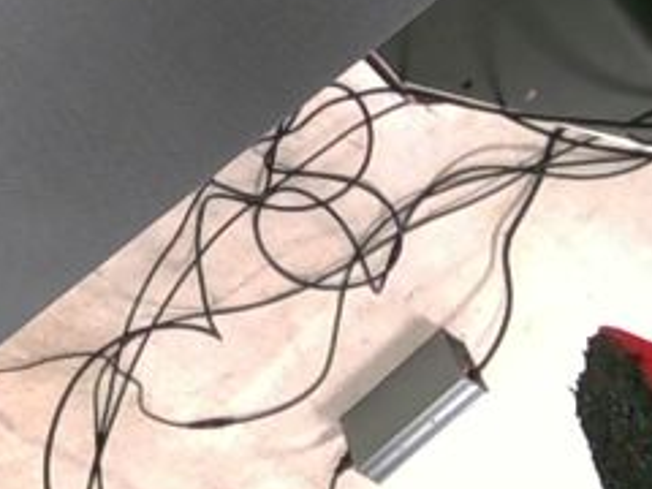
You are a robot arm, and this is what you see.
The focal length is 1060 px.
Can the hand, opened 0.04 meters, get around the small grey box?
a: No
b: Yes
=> a: No
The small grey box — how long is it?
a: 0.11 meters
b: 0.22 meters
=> b: 0.22 meters
